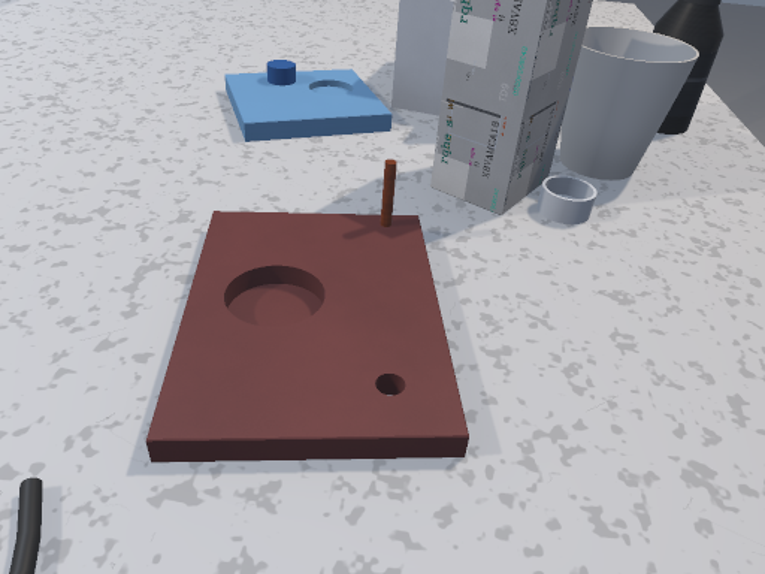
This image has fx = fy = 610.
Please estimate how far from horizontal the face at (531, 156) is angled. 90 degrees.
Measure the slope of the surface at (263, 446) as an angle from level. 88 degrees.
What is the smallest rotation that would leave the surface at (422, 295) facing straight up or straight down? 0 degrees.
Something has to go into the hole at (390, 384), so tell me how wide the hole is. 1.2 centimetres.
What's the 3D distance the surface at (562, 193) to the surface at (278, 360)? 23.4 centimetres.
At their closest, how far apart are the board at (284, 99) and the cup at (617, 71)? 12.3 centimetres.
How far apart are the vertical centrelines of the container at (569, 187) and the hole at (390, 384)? 20.2 centimetres.
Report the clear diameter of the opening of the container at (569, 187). 2.9 centimetres.
